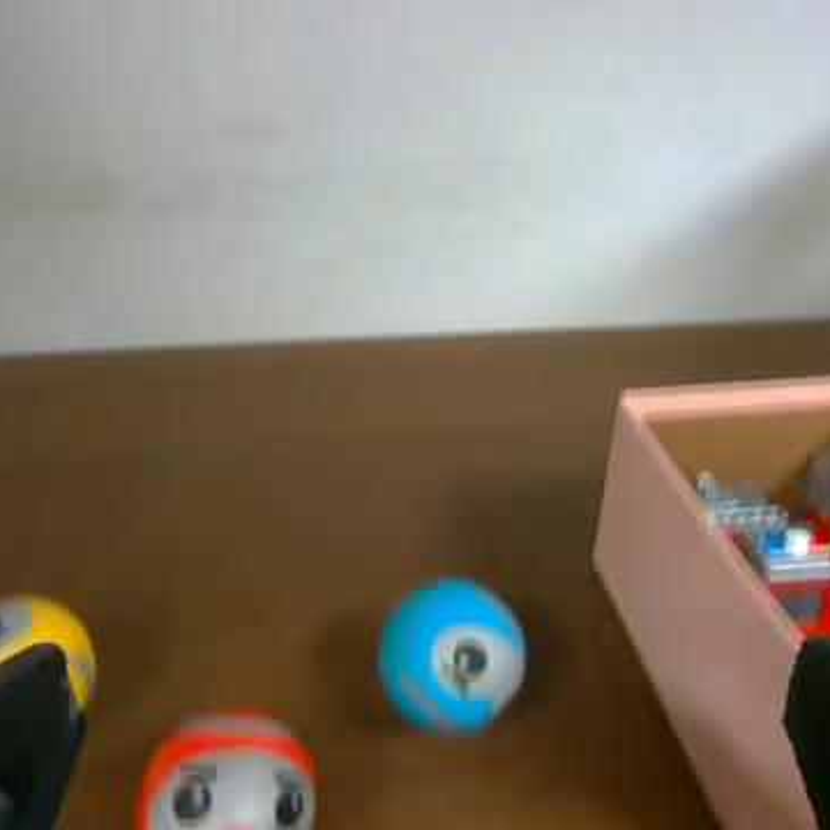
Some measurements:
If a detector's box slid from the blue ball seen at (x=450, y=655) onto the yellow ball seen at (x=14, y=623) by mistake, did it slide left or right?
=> left
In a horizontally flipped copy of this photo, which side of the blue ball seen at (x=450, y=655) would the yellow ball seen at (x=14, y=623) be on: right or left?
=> right
